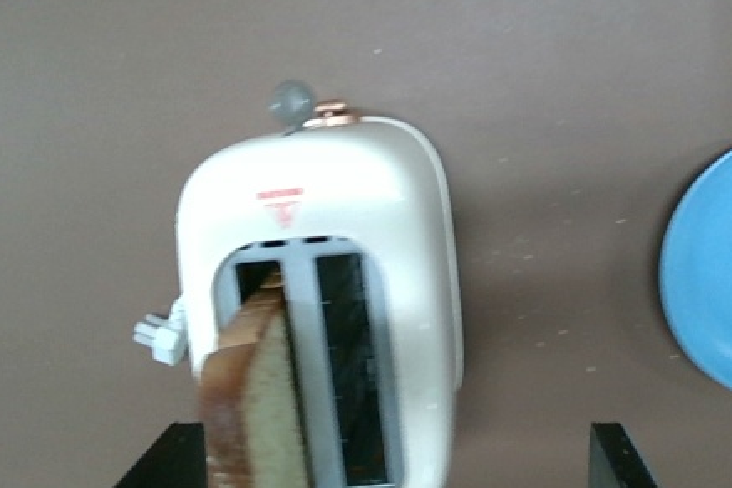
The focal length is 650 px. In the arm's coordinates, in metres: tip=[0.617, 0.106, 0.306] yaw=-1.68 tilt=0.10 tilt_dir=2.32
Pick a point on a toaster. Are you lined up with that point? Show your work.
Toaster: at (332, 207)
Going straight down, the gripper lands at: (454, 208)
Error right in the image ~ -0.052 m
Error up in the image ~ 0.028 m
Image right, in the arm's axes = (cos(yaw), sin(yaw)) = (cos(-1.68), sin(-1.68)) = (-0.109, -0.994)
Image up, in the arm's axes = (-sin(yaw), cos(yaw)) = (0.994, -0.109)
Move = error right * image right + error up * image up = -0.052 * (-0.109, -0.994) + 0.028 * (0.994, -0.109) = (0.034, 0.049) m
Goal = tip + move = (0.617, 0.106) + (0.034, 0.049) = (0.651, 0.155) m
Length of the move = sqrt(0.034**2 + 0.049**2) = 0.060 m
Lined up (within 0.02 m)? 0.060 >= 0.02, so no
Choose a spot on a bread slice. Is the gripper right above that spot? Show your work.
Bread slice: at (258, 477)
Going straight down, the gripper lands at: (454, 208)
Error right in the image ~ -0.076 m
Error up in the image ~ -0.078 m
Image right, in the arm's axes = (cos(yaw), sin(yaw)) = (cos(-1.68), sin(-1.68)) = (-0.109, -0.994)
Image up, in the arm's axes = (-sin(yaw), cos(yaw)) = (0.994, -0.109)
Move = error right * image right + error up * image up = -0.076 * (-0.109, -0.994) + (-0.078) * (0.994, -0.109) = (-0.069, 0.084) m
Goal = tip + move = (0.617, 0.106) + (-0.069, 0.084) = (0.548, 0.190) m
Length of the move = sqrt((-0.069)**2 + 0.084**2) = 0.109 m
Lined up (within 0.02 m)? 0.109 >= 0.02, so no
